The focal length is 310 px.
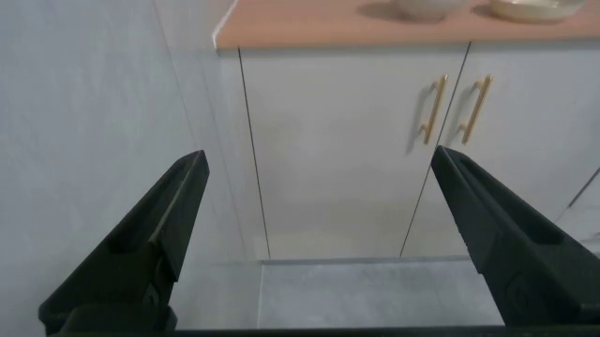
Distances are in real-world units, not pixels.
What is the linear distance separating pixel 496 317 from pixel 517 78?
70.7 cm

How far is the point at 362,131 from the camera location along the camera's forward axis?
2.016 ft

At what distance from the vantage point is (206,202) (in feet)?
1.345

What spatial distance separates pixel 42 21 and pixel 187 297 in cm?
30.0

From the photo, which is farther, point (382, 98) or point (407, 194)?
point (407, 194)

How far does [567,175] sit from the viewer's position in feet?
2.327

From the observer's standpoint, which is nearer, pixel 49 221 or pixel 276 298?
pixel 49 221

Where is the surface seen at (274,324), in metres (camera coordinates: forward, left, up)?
(0.895, 0.071, -0.452)

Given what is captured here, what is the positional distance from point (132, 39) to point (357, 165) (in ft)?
1.713

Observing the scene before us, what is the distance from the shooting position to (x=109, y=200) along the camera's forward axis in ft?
0.659

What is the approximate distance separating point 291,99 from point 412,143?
0.279 metres

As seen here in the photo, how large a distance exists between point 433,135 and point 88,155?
0.606m

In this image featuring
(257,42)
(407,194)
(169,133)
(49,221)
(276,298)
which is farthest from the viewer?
(276,298)

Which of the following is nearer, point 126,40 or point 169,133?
point 126,40

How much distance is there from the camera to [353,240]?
0.853m

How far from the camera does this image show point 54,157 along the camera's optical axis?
0.158 metres

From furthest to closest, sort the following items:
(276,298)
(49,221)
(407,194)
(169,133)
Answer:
(276,298)
(407,194)
(169,133)
(49,221)

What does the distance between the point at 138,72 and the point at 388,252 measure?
0.837 metres

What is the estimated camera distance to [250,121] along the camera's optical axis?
0.581 meters

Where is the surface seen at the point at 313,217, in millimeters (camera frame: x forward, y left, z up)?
(782, -39, -117)

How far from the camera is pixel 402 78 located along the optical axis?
53.7 centimetres

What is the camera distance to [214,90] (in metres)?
0.448

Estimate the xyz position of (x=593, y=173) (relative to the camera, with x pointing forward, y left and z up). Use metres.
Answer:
(0.708, -0.700, -0.004)
